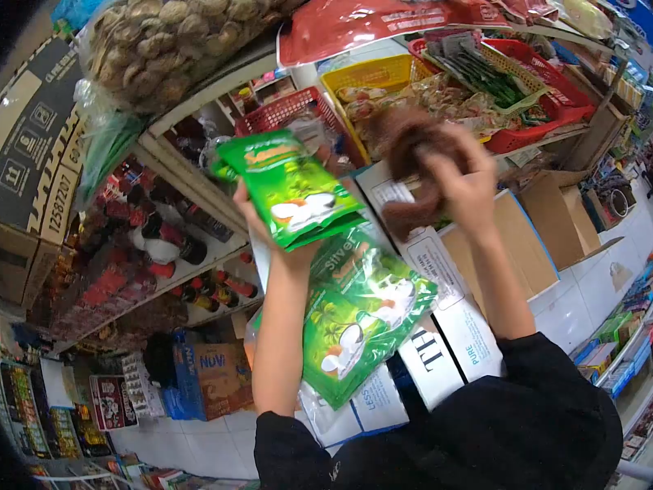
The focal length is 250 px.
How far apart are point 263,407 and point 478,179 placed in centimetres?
35.2

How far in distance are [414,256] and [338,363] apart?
0.181 meters

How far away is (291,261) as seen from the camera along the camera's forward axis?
283 millimetres

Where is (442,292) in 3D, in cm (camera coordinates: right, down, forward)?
(16.1, 6.7, 32.1)

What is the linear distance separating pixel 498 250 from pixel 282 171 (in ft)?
0.798

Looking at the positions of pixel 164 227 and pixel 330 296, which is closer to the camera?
pixel 330 296

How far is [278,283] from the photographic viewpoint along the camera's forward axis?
0.899 feet

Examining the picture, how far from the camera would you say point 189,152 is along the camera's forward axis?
542 mm

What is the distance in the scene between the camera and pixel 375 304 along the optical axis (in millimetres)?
317

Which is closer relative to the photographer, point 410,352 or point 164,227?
point 410,352

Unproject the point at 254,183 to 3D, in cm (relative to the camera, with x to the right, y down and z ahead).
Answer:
(-7.0, -5.9, 23.4)

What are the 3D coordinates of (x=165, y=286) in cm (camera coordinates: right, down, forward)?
(-46.3, 11.5, 61.1)

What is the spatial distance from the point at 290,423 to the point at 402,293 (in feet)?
0.737

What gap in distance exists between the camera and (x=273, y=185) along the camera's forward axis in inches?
9.35

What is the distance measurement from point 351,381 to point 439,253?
8.50 inches

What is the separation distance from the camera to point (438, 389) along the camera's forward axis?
0.277m

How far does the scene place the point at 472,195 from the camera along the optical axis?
19.9cm

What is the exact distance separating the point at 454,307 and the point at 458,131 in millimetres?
234

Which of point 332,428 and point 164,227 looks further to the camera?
point 164,227

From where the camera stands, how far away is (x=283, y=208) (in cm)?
22.9

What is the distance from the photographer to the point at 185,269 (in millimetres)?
601
